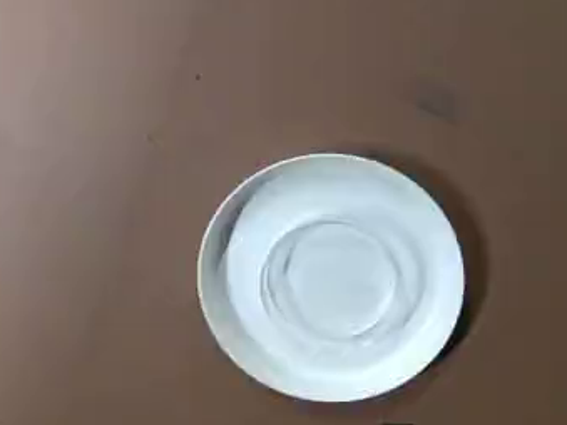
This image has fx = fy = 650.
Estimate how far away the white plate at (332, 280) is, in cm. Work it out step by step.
Actual span ≈ 18.3 cm
Opposite edges: (198, 277), (464, 277)
Span in pixels = 464 - 198 = 266 px
Distance = focal length * actual span / span in pixels = 650 * 18.3 / 266 = 44.7 cm
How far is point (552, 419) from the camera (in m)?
0.463
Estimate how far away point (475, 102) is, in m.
0.421
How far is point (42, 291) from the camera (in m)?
0.508
